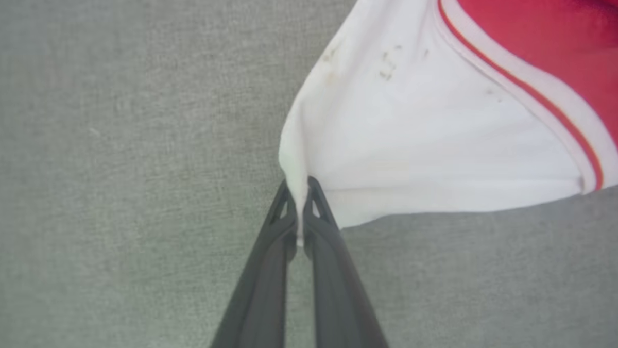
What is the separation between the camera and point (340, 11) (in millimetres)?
117

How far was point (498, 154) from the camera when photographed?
110 millimetres

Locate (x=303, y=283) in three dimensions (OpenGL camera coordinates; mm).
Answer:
(-3, -52, -121)

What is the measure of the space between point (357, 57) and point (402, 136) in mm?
39

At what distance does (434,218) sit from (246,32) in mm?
127

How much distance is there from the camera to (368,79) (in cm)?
10.9

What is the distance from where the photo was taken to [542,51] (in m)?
0.110

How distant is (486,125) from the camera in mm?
109

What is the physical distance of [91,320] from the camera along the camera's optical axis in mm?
125

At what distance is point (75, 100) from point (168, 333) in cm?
12.7

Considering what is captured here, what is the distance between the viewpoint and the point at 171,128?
0.391 ft

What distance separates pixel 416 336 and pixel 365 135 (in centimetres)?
10.3

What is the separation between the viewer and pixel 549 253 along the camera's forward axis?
120mm

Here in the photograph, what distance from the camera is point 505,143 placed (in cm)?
10.9

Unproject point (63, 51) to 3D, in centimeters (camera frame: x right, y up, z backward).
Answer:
(-12.8, 6.4, -12.2)

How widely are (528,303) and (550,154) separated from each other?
2.99 inches

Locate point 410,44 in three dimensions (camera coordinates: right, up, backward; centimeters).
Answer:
(4.5, 5.8, -10.9)

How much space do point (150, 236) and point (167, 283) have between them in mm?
24
